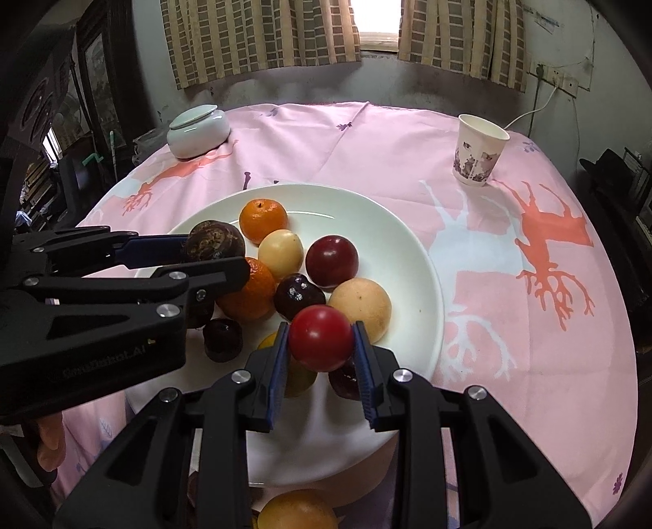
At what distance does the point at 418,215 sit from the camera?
0.25 metres

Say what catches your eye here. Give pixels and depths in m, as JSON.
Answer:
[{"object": "red fruit", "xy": [321, 339], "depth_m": 0.098}, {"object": "tan fruit", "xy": [361, 311], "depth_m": 0.150}]

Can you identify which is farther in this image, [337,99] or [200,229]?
[337,99]

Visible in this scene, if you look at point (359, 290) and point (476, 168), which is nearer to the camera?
point (359, 290)

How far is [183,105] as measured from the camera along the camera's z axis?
1.04 m

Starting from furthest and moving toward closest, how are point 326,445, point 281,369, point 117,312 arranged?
point 326,445 → point 281,369 → point 117,312

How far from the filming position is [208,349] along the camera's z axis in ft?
0.50

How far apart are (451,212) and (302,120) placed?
36.0 centimetres

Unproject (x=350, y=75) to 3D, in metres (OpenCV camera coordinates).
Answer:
(0.111, -0.757, 0.782)

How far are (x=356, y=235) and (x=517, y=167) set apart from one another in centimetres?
32.9

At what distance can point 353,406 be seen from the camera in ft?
0.44

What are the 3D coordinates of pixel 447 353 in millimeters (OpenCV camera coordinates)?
(90, 63, 156)

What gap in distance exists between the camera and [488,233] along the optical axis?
0.716ft

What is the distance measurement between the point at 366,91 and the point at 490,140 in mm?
819

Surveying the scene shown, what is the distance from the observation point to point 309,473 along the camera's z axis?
3.73 inches

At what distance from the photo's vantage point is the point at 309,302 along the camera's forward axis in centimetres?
16.6

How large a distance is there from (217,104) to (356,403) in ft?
4.55

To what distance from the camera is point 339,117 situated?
43.4 centimetres
